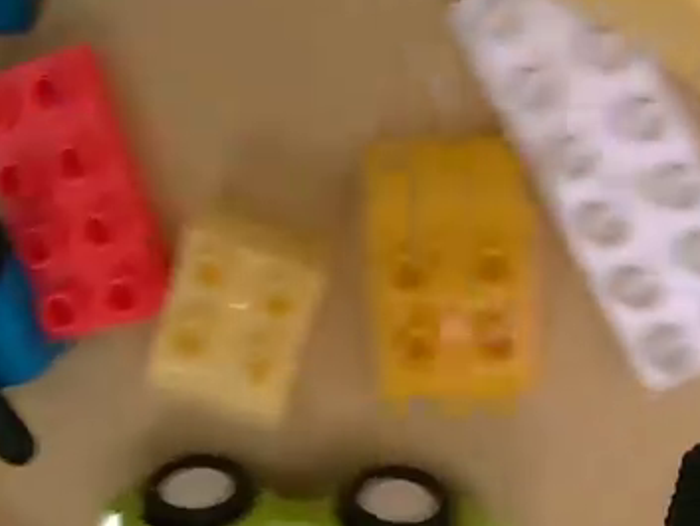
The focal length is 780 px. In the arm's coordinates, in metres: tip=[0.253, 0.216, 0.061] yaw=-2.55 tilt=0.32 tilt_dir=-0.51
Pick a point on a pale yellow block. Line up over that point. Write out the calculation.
Pale yellow block: pixel (238, 316)
Spot straight below the gripper: (358, 293)
Gap right in the picture ≈ -0.024 m
Gap up in the picture ≈ 0.000 m
Picture right, in the arm's axes = (cos(yaw), sin(yaw)) = (cos(-2.55), sin(-2.55)) = (-0.830, -0.558)
Picture up, in the arm's axes = (-sin(yaw), cos(yaw)) = (0.558, -0.830)
Move = gap right × picture right + gap up × picture up = -0.024 × (-0.830, -0.558) + 0.000 × (0.558, -0.830) = (0.020, 0.013) m
Goal = tip + move = (0.253, 0.216) + (0.020, 0.013) = (0.273, 0.229) m
Length of the move = √(0.020² + 0.013²) = 0.024 m
Lined up before moving (within 0.02 m)? 0.024 ≥ 0.02, so no
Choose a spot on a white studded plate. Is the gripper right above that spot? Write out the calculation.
White studded plate: pixel (621, 175)
Spot straight below the gripper: (358, 293)
Gap right in the picture ≈ 0.056 m
Gap up in the picture ≈ 0.029 m
Picture right, in the arm's axes = (cos(yaw), sin(yaw)) = (cos(-2.55), sin(-2.55)) = (-0.830, -0.558)
Picture up, in the arm's axes = (-sin(yaw), cos(yaw)) = (0.558, -0.830)
Move = gap right × picture right + gap up × picture up = 0.056 × (-0.830, -0.558) + 0.029 × (0.558, -0.830) = (-0.030, -0.055) m
Goal = tip + move = (0.253, 0.216) + (-0.030, -0.055) = (0.223, 0.161) m
Length of the move = √((-0.030)² + (-0.055)²) = 0.063 m
Lined up (within 0.02 m)? 0.063 ≥ 0.02, so no
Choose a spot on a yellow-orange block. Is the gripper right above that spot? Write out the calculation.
Yellow-orange block: pixel (453, 270)
Spot straight below the gripper: (358, 293)
Gap right in the picture ≈ 0.020 m
Gap up in the picture ≈ 0.010 m
Picture right, in the arm's axes = (cos(yaw), sin(yaw)) = (cos(-2.55), sin(-2.55)) = (-0.830, -0.558)
Picture up, in the arm's axes = (-sin(yaw), cos(yaw)) = (0.558, -0.830)
Move = gap right × picture right + gap up × picture up = 0.020 × (-0.830, -0.558) + 0.010 × (0.558, -0.830) = (-0.011, -0.019) m
Goal = tip + move = (0.253, 0.216) + (-0.011, -0.019) = (0.242, 0.197) m
Length of the move = √((-0.011)² + (-0.019)²) = 0.022 m
Lined up (within 0.02 m)? 0.022 ≥ 0.02, so no
